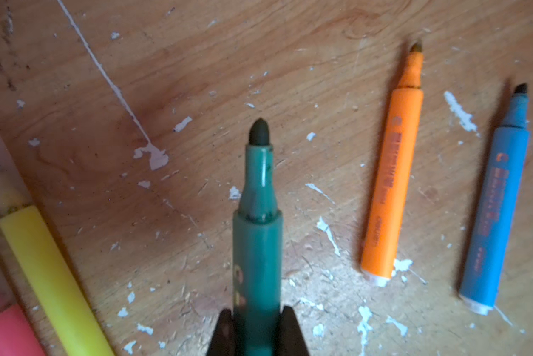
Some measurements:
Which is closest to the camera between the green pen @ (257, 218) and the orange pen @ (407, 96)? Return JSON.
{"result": "green pen"}
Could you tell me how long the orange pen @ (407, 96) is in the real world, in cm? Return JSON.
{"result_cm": 12.1}
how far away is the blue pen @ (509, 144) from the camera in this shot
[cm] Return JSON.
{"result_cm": 15.9}
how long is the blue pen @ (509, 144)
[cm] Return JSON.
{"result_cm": 12.3}
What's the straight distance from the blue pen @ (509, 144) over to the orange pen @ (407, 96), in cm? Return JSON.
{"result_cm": 6.7}
